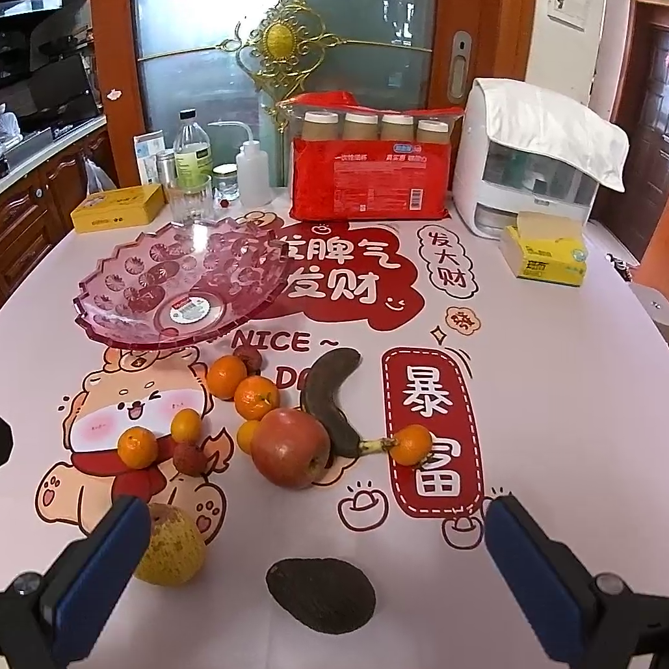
As a diptych made by cutting this image in two, which panel shows the part of the pink fruit bowl @ (x=177, y=287), left or right?
A. right
B. left
B. left
Which way should I slide the picture under the crop box to centre the pink fruit bowl @ (x=177, y=287), left or right?
A. right
B. left
A. right
